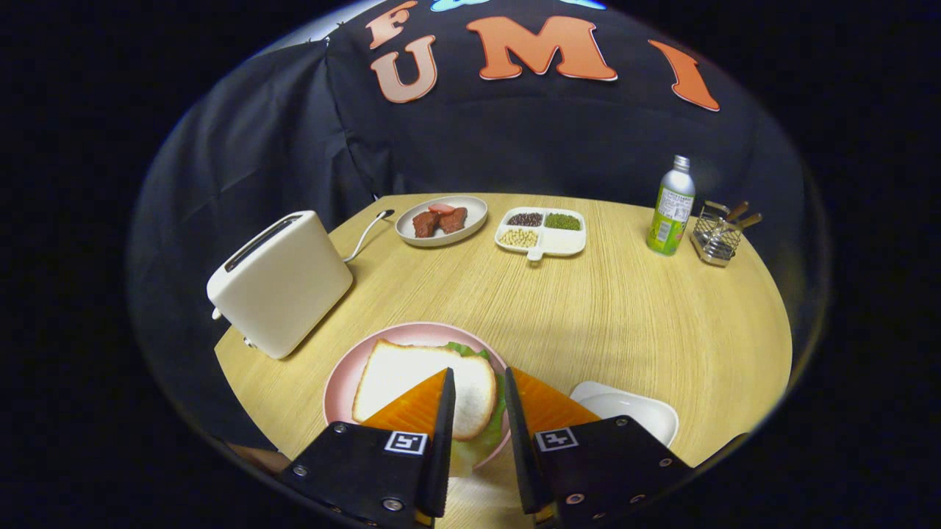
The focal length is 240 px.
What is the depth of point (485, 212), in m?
0.460
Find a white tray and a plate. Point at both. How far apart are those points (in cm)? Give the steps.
White tray: pixel (560, 243), depth ≈ 37.5 cm
Plate: pixel (459, 200), depth ≈ 55.7 cm
Difference across the image ≈ 23.1 cm
Depth difference = 55.7 - 37.5 = 18.2 cm
Distance = √(difference across the image² + depth difference²) = √(23.1² + 18.2²) = 29.4 cm
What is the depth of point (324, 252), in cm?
30.2
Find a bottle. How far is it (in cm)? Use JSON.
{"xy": [671, 211], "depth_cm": 26.1}
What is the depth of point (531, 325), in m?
0.277
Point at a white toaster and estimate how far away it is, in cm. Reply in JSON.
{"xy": [282, 280], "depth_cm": 24.0}
